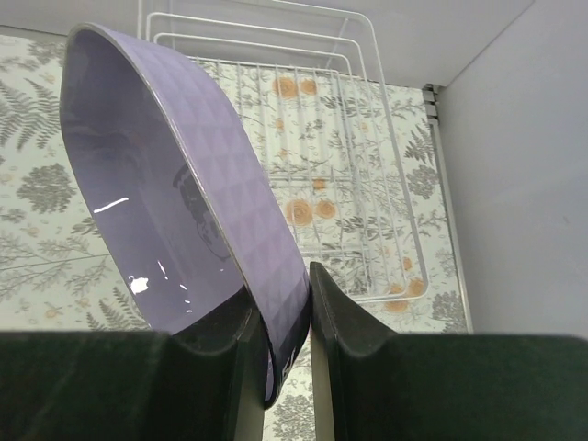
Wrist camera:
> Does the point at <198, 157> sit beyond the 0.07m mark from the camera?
yes
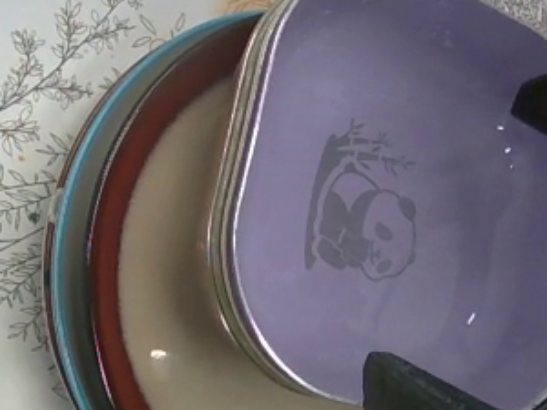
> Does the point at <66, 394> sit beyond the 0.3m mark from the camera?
no
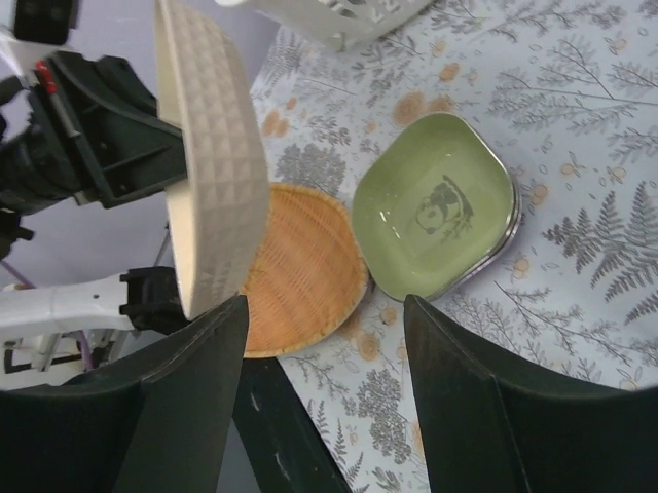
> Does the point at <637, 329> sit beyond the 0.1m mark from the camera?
yes
